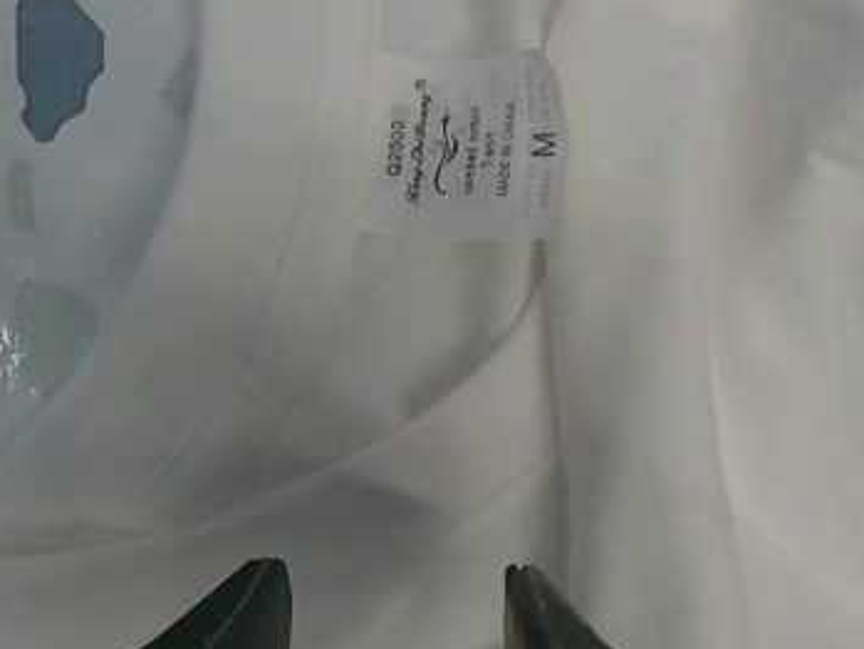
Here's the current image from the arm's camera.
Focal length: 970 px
Query: Moving left or right — which one takes the gripper away from the small printed label?
Result: Left.
Query: Is the small printed label positioned on the right or on the left of the large white t-shirt seen at <803, 405>, as seen in the image?
Result: Left.
Query: Looking at this image, if the gripper moves 80 millimeters forward, will the fingertips travel beyond the small printed label?
Result: Yes.
Query: To head to the small printed label, should the large white t-shirt seen at <803, 405> move down or up in the image?
Result: Up.
